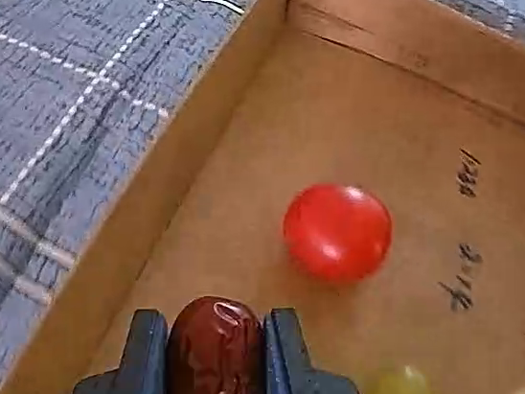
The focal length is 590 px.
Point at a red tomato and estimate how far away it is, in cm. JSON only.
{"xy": [334, 226], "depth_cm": 17.7}
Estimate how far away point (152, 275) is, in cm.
19.1
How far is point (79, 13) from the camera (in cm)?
25.0
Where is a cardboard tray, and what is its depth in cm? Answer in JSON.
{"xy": [345, 75], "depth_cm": 25.0}
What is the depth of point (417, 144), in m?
0.232
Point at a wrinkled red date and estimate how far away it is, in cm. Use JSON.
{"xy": [217, 335], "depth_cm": 11.2}
